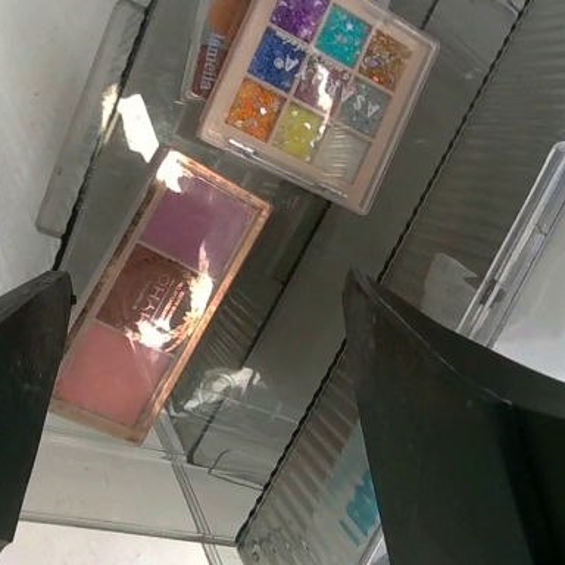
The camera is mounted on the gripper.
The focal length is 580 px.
If the goal is to move the gripper away from the pinkish square palette located at column 152, row 303, is the correct sideways direction left or right?
Answer: Right
If the multicolour square palette located at column 322, row 78 marks the destination, how far should the pinkish square palette located at column 152, row 303 travel left/right, up/down and forward/back as the camera sees it? Roughly is fine.
Answer: 62 millimeters to the right / 81 millimeters up / 5 millimeters back
